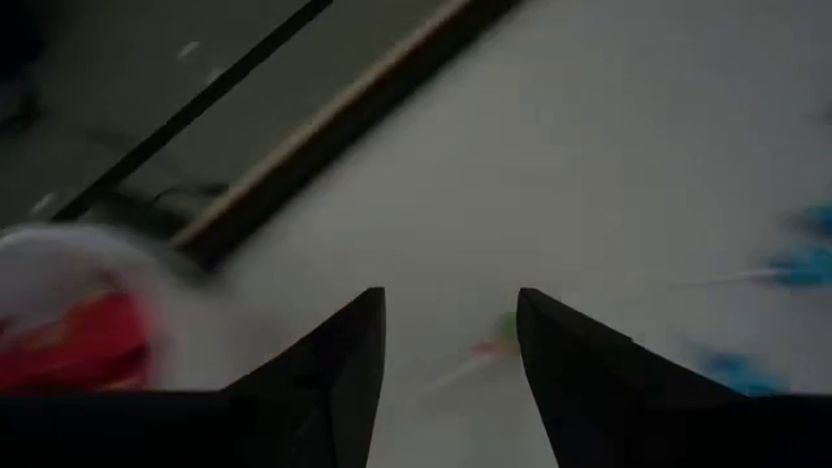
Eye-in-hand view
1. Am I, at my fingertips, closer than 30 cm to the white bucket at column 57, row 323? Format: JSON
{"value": true}
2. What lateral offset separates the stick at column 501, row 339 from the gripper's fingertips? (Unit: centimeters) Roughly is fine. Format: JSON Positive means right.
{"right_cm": 4}
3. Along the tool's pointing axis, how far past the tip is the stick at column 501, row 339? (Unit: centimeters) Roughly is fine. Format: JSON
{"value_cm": 12}
